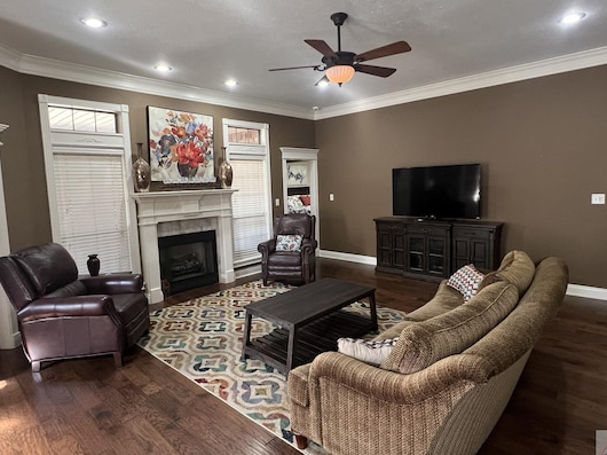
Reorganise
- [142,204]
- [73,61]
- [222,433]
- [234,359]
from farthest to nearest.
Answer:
[142,204] → [73,61] → [234,359] → [222,433]

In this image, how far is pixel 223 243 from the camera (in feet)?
18.1

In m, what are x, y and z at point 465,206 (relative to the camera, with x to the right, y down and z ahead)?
(2.37, -0.31, 5.12)

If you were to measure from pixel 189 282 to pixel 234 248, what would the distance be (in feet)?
3.60

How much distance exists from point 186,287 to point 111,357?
1.94 metres

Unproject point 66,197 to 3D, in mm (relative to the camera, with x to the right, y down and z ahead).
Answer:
(-2831, -360, 4049)

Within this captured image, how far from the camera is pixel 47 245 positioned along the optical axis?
3410mm

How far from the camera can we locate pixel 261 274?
5754 millimetres

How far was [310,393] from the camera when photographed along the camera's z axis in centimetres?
188

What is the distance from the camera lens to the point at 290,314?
9.56 feet

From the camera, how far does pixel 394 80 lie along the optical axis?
5.03 meters

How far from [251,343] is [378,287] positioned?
8.30ft

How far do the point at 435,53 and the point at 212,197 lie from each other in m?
3.59

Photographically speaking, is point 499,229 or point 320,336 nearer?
point 320,336

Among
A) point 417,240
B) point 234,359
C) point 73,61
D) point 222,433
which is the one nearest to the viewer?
point 222,433

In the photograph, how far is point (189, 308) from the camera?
433cm

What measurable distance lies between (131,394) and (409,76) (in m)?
4.92

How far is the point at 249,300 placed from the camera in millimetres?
4599

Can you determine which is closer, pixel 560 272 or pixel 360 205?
pixel 560 272

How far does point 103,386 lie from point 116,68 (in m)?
3.52

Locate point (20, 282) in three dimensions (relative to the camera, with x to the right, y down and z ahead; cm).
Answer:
(-245, 47, 294)

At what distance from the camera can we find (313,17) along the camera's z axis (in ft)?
9.72

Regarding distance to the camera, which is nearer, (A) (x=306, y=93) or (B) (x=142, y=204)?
(B) (x=142, y=204)
